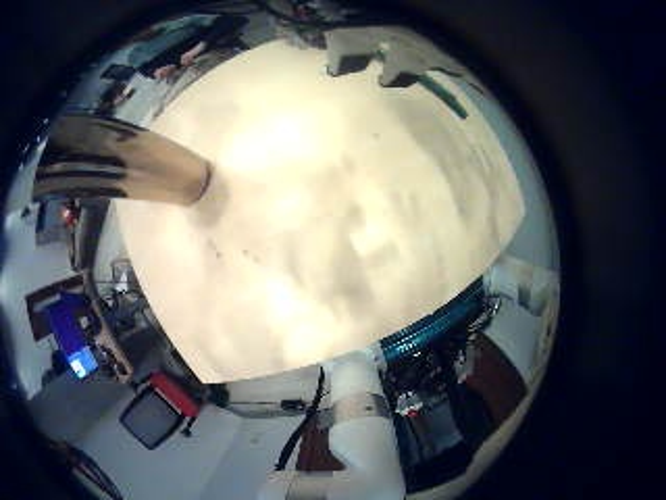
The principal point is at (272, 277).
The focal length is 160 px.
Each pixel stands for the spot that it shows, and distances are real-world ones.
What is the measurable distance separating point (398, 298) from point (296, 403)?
57.46 inches

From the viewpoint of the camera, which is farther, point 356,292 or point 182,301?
point 182,301

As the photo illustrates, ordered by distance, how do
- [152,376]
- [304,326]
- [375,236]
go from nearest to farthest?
[375,236] < [304,326] < [152,376]

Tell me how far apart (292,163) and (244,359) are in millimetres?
381

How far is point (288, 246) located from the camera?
9.32 inches

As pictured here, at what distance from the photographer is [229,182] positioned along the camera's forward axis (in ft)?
0.770

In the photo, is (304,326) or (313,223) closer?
(313,223)

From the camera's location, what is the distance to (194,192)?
22.8 centimetres

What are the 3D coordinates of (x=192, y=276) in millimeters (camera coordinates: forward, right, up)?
(296, -168, 3)

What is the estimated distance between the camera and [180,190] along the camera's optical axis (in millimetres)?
199

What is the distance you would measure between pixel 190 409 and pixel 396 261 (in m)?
1.500

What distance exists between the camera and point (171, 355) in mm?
1418

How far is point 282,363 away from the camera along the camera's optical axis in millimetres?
290

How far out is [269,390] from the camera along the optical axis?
1215 mm

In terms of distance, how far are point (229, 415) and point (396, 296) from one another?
6.640 feet

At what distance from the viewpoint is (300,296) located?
24.9 cm

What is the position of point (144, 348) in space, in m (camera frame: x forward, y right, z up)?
(1.359, -1.505, -0.830)

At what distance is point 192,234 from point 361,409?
409 millimetres

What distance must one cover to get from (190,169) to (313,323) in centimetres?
32.1

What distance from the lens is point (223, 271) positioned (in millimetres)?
275

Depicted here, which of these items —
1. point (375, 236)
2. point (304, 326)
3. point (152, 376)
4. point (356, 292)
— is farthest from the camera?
point (152, 376)

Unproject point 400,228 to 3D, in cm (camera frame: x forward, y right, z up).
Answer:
(18.6, 18.8, 7.4)

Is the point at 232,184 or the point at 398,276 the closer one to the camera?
the point at 398,276
